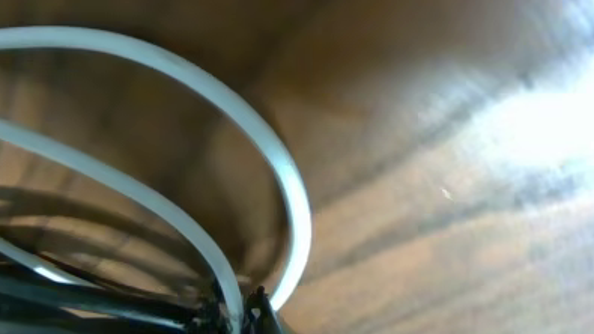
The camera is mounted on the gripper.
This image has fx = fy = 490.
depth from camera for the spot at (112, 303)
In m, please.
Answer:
0.101
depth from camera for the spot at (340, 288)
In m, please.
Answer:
0.100
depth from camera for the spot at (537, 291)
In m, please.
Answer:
0.090
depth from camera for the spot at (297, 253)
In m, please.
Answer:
0.091
